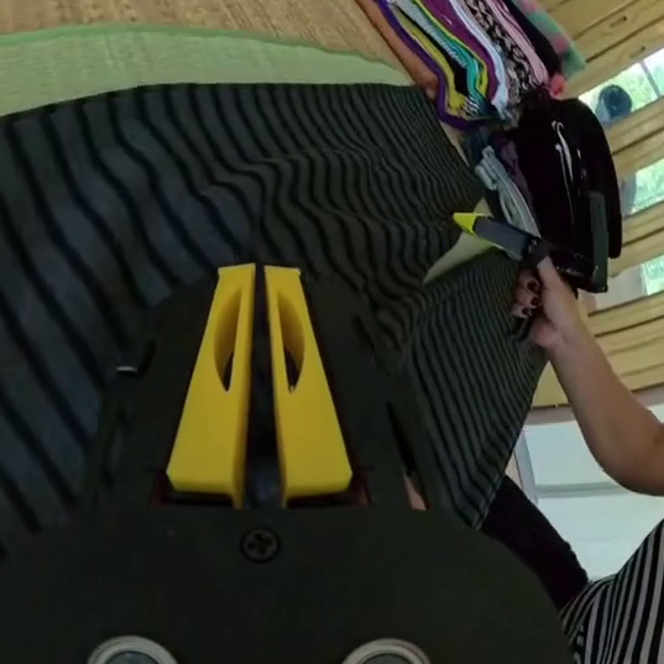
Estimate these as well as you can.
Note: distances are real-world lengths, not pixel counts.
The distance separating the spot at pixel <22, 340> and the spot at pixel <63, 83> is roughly 202 mm.
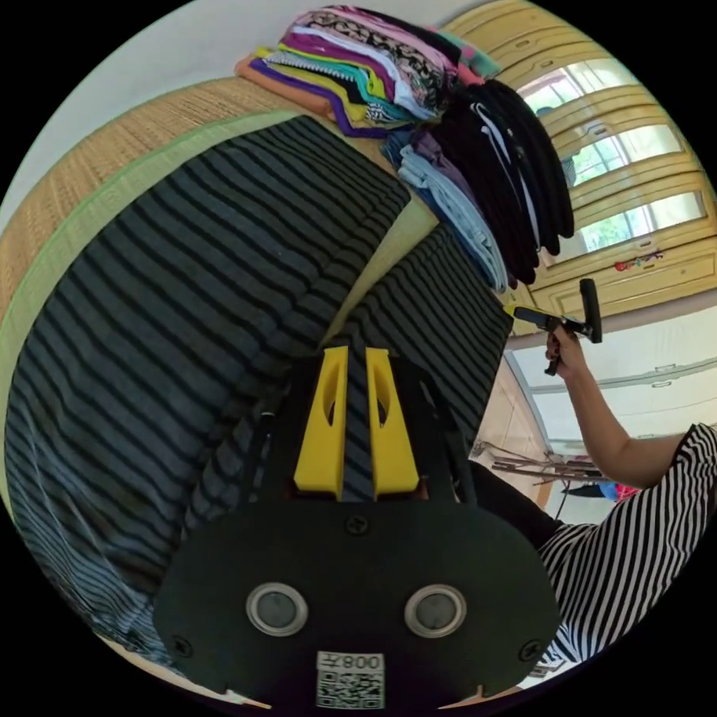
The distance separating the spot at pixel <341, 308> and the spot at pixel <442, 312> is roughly 173 mm.
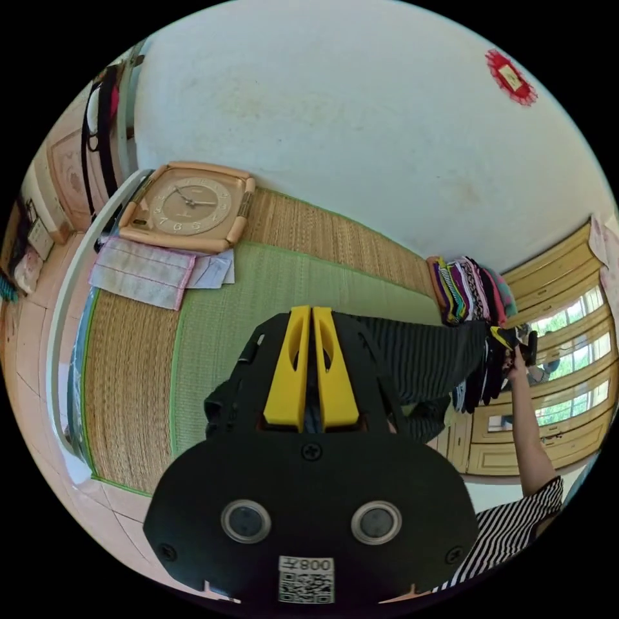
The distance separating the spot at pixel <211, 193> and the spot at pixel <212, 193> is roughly 2 mm.
